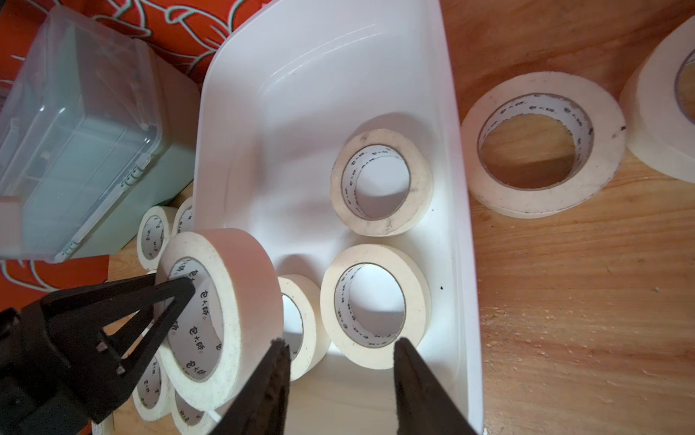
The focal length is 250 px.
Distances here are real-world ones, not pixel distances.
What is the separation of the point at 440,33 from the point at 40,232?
675 mm

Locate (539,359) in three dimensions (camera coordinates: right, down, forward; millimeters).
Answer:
(170, 117, 234)

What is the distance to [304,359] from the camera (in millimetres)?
297

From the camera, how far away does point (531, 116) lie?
0.829ft

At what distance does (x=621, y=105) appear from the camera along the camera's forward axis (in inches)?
8.34

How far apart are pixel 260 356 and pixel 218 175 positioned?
290 millimetres

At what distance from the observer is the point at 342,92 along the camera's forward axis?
1.163 feet

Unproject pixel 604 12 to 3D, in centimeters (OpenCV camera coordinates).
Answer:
(23.6, -17.5, 23.4)

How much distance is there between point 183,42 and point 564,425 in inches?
27.94

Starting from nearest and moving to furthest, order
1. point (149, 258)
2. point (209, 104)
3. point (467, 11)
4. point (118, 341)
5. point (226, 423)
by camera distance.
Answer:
1. point (226, 423)
2. point (118, 341)
3. point (467, 11)
4. point (209, 104)
5. point (149, 258)

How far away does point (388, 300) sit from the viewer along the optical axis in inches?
11.63

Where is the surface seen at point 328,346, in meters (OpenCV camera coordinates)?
(-0.024, 0.148, 0.320)

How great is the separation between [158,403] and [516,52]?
69.0cm

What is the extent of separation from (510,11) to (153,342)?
44.4 centimetres

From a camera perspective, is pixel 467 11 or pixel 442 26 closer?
pixel 442 26

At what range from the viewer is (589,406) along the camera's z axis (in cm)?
21.7

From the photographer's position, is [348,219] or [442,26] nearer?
[442,26]

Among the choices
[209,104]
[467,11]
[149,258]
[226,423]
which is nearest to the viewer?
[226,423]

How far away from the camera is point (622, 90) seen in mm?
216

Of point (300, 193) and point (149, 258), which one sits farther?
point (149, 258)

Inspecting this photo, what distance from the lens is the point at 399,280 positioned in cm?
25.6

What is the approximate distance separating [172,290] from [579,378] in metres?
0.343

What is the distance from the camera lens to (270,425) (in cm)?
7.5
